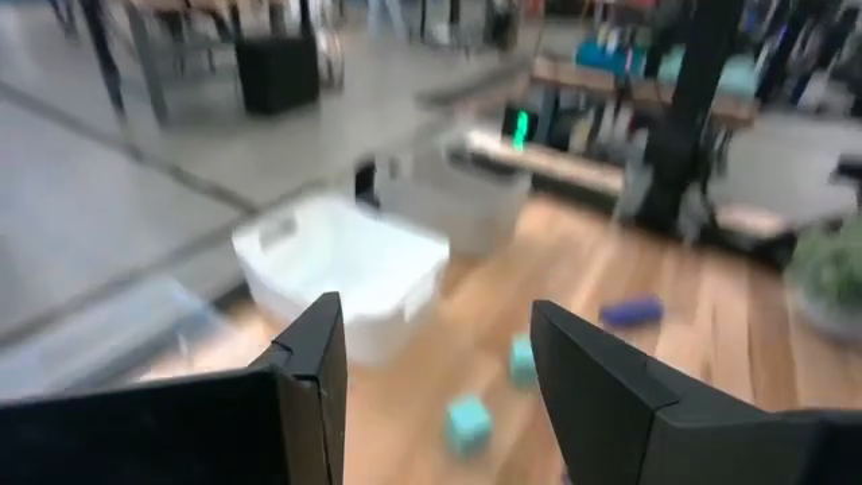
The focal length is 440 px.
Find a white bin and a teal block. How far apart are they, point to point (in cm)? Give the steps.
White bin: pixel (321, 247), depth: about 55.6 cm
Teal block: pixel (468, 416), depth: about 35.0 cm
Difference across the image: about 21.8 cm
Depth difference = 55.6 - 35.0 = 20.6 cm
Straight-line distance = sqrt(difference across the image^2 + depth difference^2) = sqrt(21.8^2 + 20.6^2) = 30.0 cm
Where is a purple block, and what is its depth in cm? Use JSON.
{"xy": [633, 311], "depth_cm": 49.8}
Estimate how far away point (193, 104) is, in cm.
360.2
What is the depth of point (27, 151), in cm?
263.4
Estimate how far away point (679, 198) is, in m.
0.661
